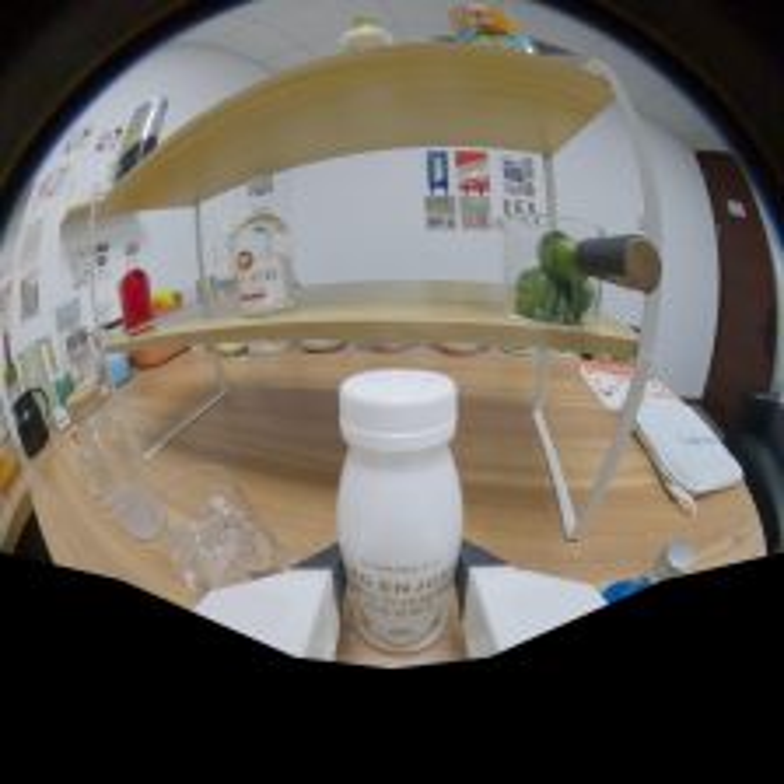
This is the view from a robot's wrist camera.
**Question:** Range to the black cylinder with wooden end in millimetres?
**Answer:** About 69 millimetres.

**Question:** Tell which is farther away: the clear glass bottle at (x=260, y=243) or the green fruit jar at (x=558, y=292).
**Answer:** The clear glass bottle.

